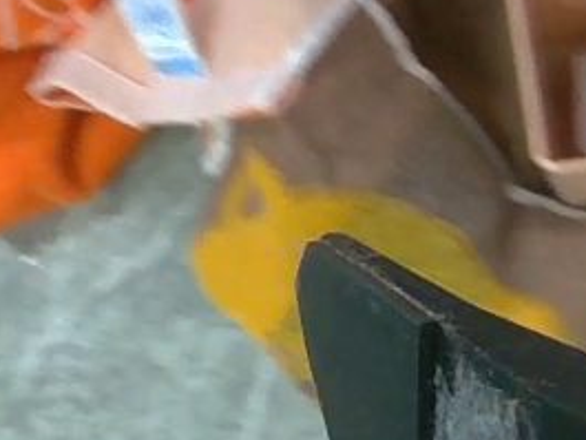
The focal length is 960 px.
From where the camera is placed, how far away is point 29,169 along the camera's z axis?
0.405m

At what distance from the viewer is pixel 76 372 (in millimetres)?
429

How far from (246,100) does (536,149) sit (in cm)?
8.4

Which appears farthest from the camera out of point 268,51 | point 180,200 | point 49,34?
point 180,200

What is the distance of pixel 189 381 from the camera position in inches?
16.22

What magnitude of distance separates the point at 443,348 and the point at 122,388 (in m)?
0.334

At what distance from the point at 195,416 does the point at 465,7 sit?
19.6 cm

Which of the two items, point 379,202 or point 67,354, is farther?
point 67,354

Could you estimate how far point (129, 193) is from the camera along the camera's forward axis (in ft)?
1.418

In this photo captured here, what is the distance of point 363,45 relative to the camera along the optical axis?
33.2cm

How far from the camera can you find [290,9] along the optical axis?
31.1 cm

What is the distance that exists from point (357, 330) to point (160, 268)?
30.0cm

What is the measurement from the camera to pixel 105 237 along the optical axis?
1.420ft

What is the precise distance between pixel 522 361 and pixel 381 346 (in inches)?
0.95

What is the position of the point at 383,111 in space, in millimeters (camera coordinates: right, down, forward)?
(28, -36, 332)

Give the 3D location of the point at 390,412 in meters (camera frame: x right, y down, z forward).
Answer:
(0.010, 0.022, 0.119)

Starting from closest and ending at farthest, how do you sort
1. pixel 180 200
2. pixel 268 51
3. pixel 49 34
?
pixel 268 51 < pixel 49 34 < pixel 180 200

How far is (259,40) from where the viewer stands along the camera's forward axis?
0.311 metres

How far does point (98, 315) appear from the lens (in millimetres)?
429

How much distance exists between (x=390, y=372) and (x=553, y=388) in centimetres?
2.8

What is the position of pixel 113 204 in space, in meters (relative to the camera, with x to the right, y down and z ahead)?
(-0.082, -0.007, 0.434)

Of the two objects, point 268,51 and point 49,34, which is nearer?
point 268,51
